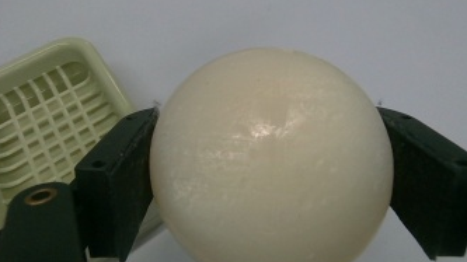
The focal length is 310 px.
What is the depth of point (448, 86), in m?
0.20
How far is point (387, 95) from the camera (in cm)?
19.7
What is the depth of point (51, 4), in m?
0.25
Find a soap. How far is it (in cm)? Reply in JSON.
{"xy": [272, 175], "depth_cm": 6.9}
